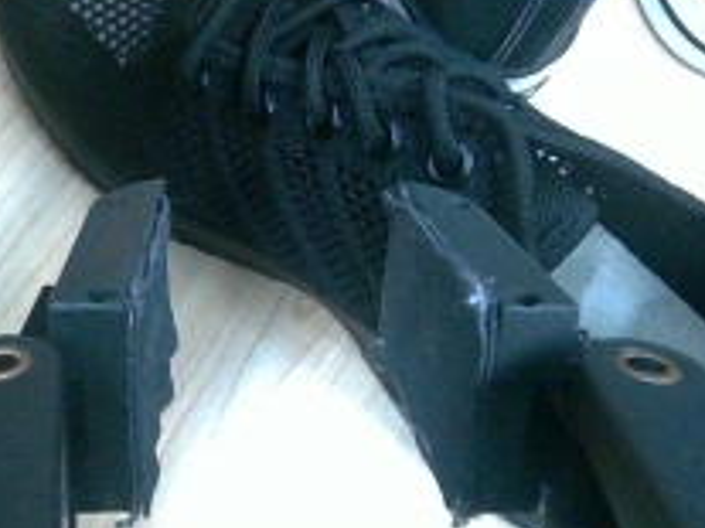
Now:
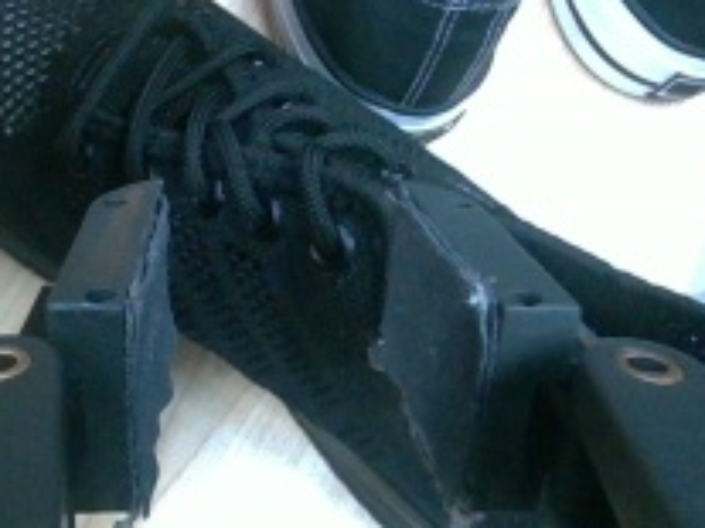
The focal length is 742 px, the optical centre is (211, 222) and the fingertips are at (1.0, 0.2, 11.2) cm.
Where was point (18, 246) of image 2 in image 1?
[114, 180]
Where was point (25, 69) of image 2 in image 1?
[140, 3]
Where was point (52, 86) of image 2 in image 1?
[168, 19]
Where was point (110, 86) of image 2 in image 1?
[228, 20]
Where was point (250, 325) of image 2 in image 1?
[353, 249]
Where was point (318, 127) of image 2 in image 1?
[427, 63]
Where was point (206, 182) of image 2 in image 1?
[324, 105]
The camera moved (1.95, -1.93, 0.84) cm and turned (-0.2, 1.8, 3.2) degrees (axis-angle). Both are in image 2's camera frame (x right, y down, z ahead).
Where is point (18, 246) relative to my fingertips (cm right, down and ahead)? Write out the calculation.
Same point in image 1: (114, 180)
Lens distortion: small
With the camera's turn undone = (114, 180) rotated by (0.2, -1.8, -3.2) degrees = (88, 183)
Parallax in x = 88 - 18 = 70 px
Pixels from centre = 88 - 211 = -123 px
Depth = (focal length * move right - pixels from centre * move ahead) / parallax = (742 * 1.95 - (-123) * 0.84) / 70 = (1446.9 - (-103.32)) / 70 = 1550.22 / 70 = 22.1 cm
Right of the camera = (x - centre x) * depth / focal length = (18 - 211) * 22.1 / 742 = -5.7 cm
Down from the camera = (y - centre y) * depth / focal length = (246 - 222) * 22.1 / 742 = 0.7 cm
Offset = (right, down, depth) - fingertips = (-5.7, 0.7, 22.1) - (1.0, 0.2, 11.2) = (-6.7, 0.5, 10.9) cm
Is that point where the fingertips would close? no
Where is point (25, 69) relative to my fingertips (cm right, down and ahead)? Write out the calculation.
Same point in image 1: (140, 3)
Lens distortion: small
With the camera's turn undone = (140, 3) rotated by (0.2, -1.8, -3.2) degrees = (104, 4)
Parallax in x = 104 - 25 = 79 px
Pixels from centre = 104 - 211 = -107 px
Depth = (focal length * move right - pixels from centre * move ahead) / parallax = (742 * 1.95 - (-107) * 0.84) / 79 = (1446.9 - (-89.88)) / 79 = 1536.78 / 79 = 19.5 cm
Right of the camera = (x - centre x) * depth / focal length = (25 - 211) * 19.5 / 742 = -4.9 cm
Down from the camera = (y - centre y) * depth / focal length = (69 - 222) * 19.5 / 742 = -4.0 cm
Offset = (right, down, depth) - fingertips = (-4.9, -4.0, 19.5) - (1.0, 0.2, 11.2) = (-5.9, -4.2, 8.3) cm
Is that point where the fingertips would close? no
